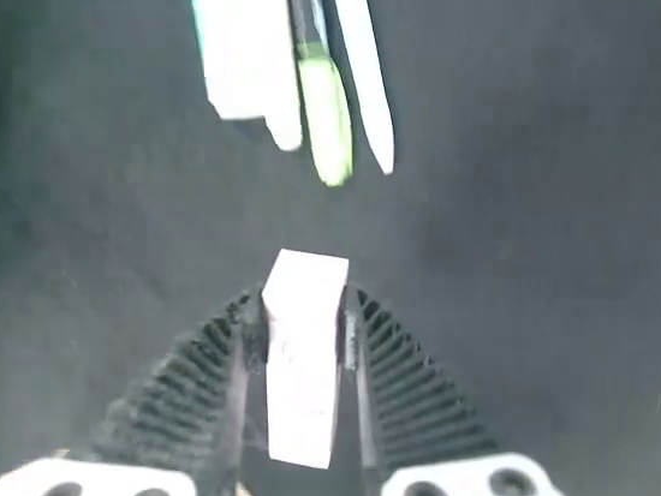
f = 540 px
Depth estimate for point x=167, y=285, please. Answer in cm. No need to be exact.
22 centimeters
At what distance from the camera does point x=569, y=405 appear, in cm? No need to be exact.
24 centimeters
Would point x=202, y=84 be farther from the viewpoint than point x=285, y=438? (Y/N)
Y
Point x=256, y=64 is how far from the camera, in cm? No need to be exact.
20 centimeters
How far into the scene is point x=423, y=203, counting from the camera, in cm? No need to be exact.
22 centimeters
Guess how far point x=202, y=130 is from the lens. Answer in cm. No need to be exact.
21 centimeters
